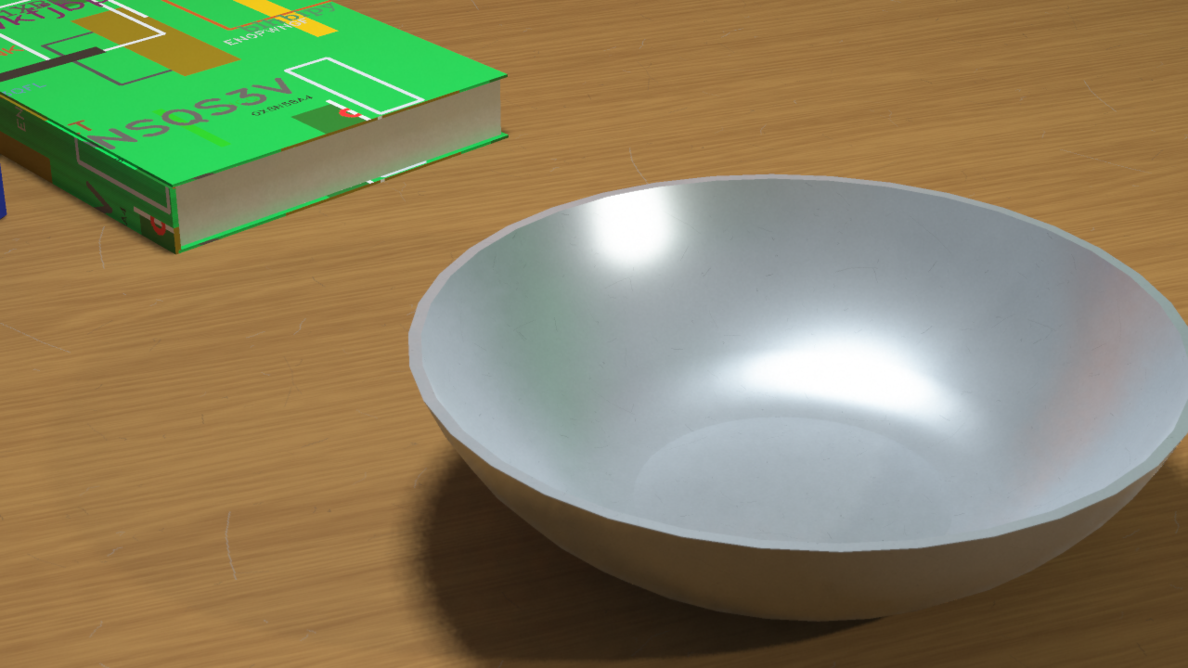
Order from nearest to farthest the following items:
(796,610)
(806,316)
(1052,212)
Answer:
(796,610), (806,316), (1052,212)

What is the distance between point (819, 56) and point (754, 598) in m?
0.39

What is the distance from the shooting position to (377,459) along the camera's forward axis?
0.57 metres

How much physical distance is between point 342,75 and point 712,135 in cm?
12.4

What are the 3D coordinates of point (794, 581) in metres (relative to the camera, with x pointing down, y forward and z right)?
(0.050, 0.456, 0.040)

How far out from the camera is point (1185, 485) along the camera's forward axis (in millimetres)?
561

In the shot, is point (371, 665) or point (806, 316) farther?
point (806, 316)

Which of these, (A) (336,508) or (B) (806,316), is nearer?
(A) (336,508)

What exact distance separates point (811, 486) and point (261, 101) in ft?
0.84

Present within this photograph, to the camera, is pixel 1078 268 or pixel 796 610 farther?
pixel 1078 268

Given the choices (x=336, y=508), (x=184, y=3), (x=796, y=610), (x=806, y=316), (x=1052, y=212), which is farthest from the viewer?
(x=184, y=3)

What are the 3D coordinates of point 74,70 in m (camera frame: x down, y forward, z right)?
(-0.087, 0.745, -0.171)

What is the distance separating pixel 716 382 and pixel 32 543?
0.18 metres

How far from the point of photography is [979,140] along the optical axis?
2.468 feet

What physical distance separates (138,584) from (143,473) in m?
0.05

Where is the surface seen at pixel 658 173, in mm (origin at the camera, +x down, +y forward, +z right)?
(-52, 727, 21)

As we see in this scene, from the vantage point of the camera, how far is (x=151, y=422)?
0.59m

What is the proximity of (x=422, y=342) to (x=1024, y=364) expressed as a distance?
0.512 feet

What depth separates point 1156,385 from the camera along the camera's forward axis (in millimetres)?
527

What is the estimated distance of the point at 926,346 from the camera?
589 mm

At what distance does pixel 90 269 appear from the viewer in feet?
2.18

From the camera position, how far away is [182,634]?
1.654 ft

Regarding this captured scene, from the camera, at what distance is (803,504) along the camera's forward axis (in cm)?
54.5
